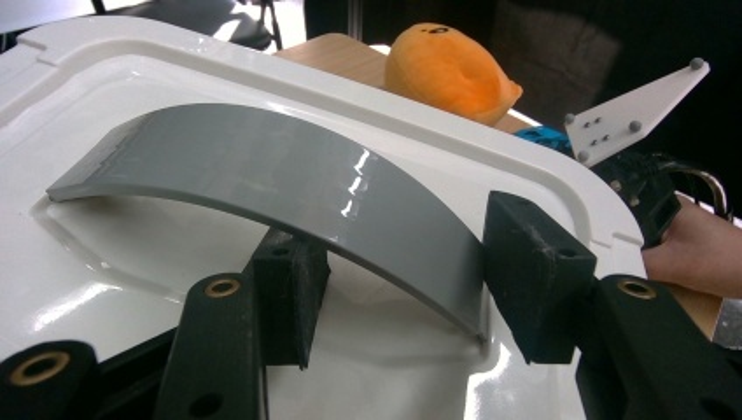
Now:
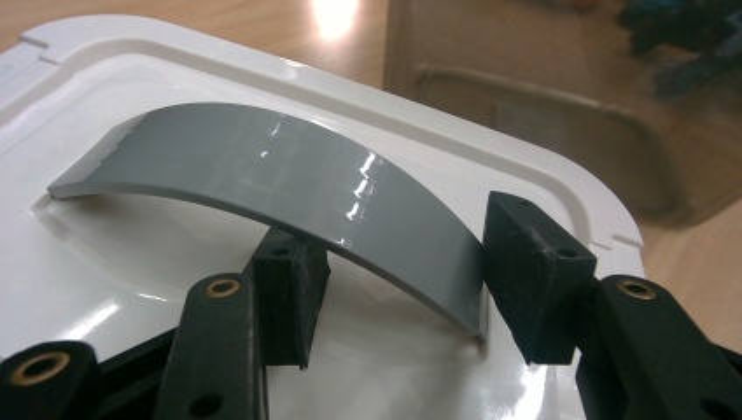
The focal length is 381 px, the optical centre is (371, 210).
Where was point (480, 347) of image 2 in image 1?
moved
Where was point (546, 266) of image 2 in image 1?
on the gripper
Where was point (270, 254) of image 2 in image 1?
on the gripper
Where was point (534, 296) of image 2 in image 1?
on the gripper
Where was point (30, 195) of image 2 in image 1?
moved
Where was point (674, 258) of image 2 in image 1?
out of view
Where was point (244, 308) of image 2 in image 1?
on the gripper
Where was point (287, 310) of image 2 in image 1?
on the gripper
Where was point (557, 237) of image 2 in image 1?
on the gripper
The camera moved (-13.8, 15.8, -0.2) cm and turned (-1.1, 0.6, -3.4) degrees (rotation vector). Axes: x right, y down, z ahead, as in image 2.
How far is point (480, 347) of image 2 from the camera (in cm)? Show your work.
Same point in image 1: it moved, so can't triangulate
Depth by eye ~ 9.5 cm
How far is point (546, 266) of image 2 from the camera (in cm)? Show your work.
Same point in image 1: it moves with the camera, so can't triangulate
Depth by eye ~ 7.4 cm
